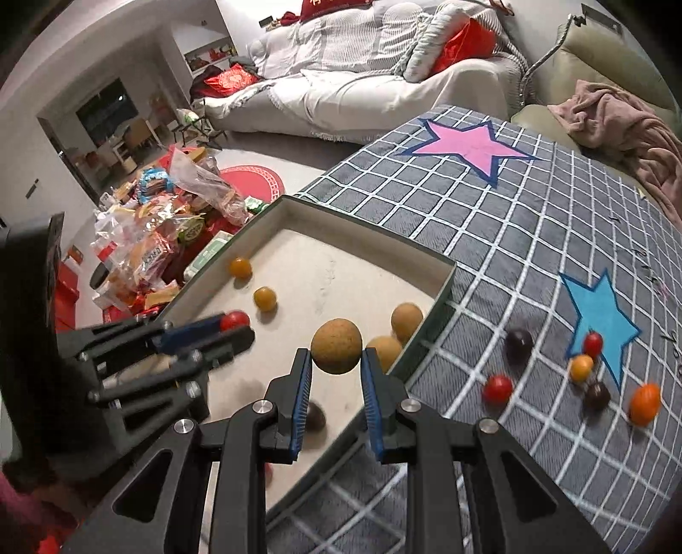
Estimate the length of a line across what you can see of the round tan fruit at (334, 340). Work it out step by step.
Actual size ≈ 2.4 cm
Endpoints: (328, 321), (345, 373)
Apparent size = √((345 − 328)² + (373 − 321)²) = 55 px
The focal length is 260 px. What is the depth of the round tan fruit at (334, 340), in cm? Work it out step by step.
Depth = focal length × actual size ÷ apparent size = 260 × 2.4 ÷ 55 = 11.3 cm
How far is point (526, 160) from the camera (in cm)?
29.2
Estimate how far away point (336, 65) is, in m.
1.27
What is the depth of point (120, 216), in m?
0.61
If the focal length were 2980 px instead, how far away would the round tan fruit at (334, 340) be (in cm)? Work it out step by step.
Depth = focal length × actual size ÷ apparent size = 2980 × 2.4 ÷ 55 = 130.0 cm
